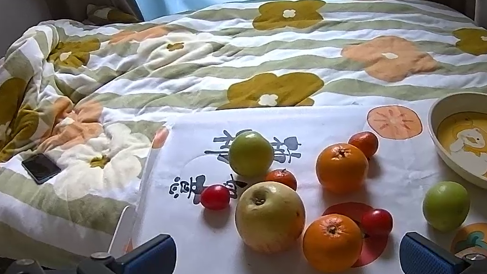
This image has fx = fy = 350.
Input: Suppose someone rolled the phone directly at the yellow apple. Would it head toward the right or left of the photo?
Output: right
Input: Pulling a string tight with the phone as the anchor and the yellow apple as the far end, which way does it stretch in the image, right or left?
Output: right
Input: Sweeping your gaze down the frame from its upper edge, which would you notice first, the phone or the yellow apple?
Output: the phone
